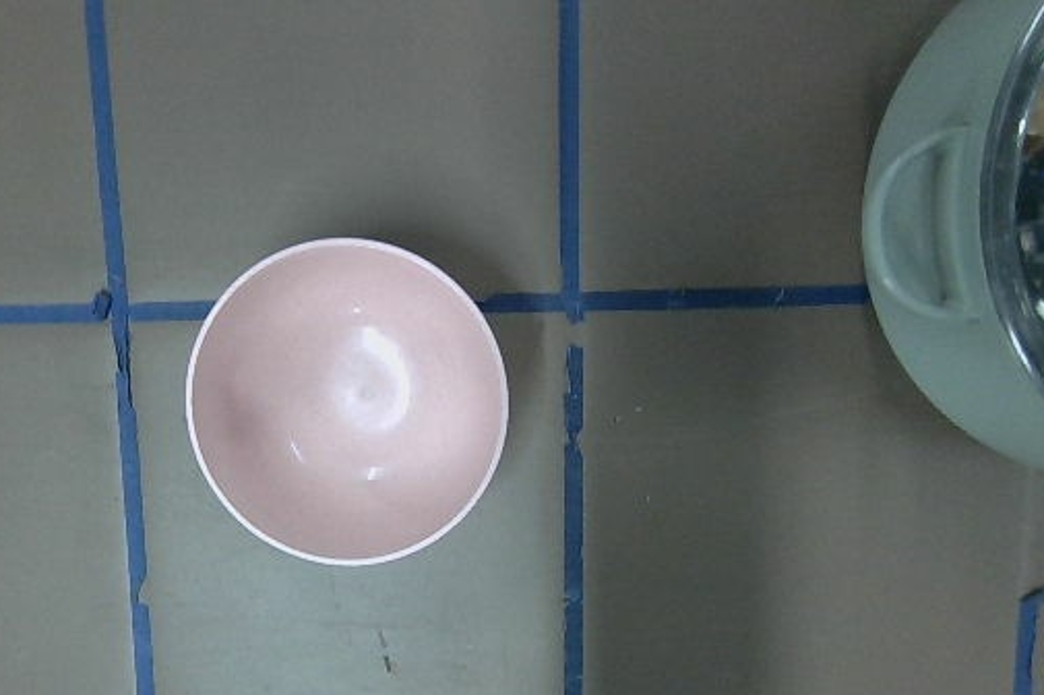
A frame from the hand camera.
What's the pink bowl's width in inches? A rough figure will do. Leave out the unit. 6
Tell me how far into the scene the pink bowl sits, measured from the camera. (Unit: inches) A rough figure will do. Leave out the unit. 20
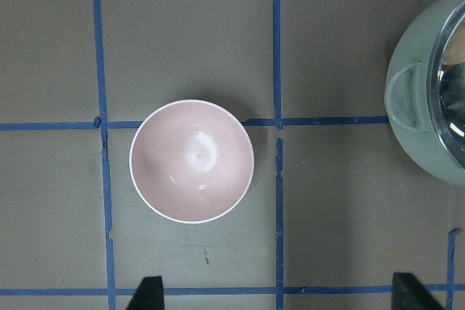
Tell me how far into the scene the pink bowl sits, measured from the camera. (Unit: inches) A rough figure will do. Leave out the unit. 20
